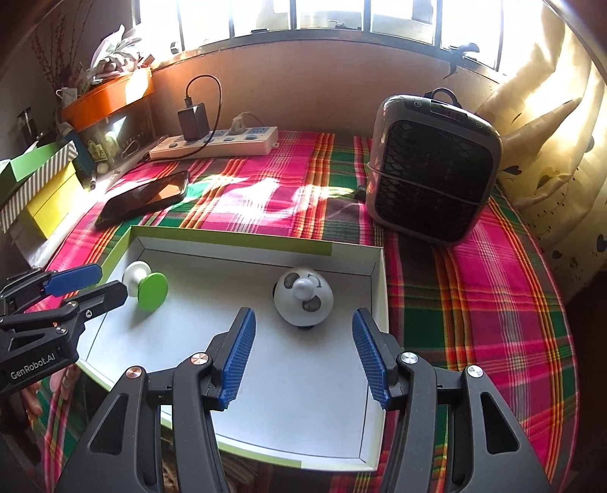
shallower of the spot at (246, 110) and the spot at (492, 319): The spot at (492, 319).
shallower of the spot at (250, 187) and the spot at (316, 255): The spot at (316, 255).
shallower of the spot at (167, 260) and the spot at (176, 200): The spot at (167, 260).
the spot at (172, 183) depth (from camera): 284 mm.
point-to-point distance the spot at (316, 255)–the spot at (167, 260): 146 mm.
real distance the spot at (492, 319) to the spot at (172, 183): 412 mm.
